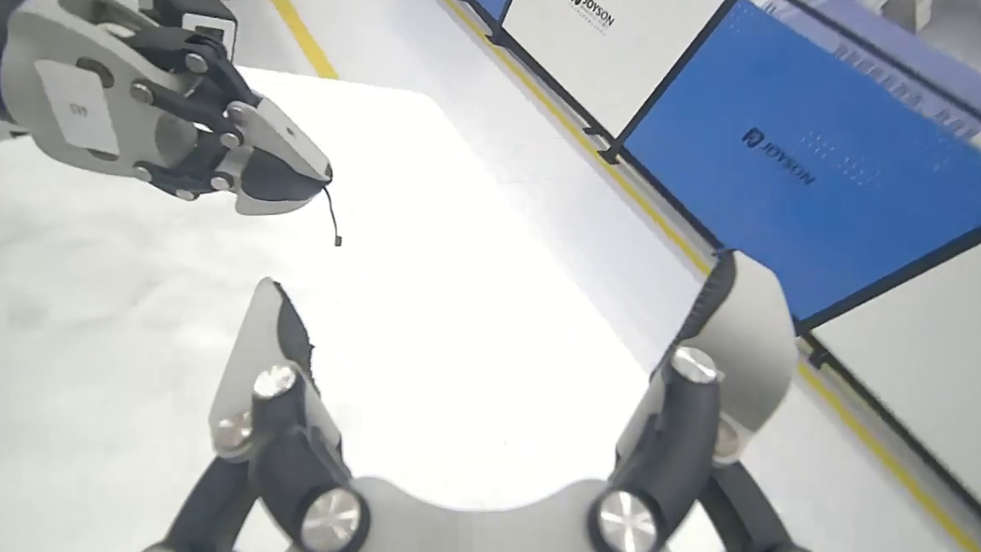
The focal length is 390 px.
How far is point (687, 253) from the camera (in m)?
2.089
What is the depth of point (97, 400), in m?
0.234
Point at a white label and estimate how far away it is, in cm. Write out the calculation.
Location: (74, 91)
Endpoints: (64, 64), (97, 150)
Size in the image = sqrt((97 - 64)^2 + (150 - 64)^2) = 92 px
Actual size ≈ 4.2 cm
Depth = focal length * actual size / size in the image = 390 * 4.2 / 92 = 17.8 cm
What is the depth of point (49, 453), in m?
0.211
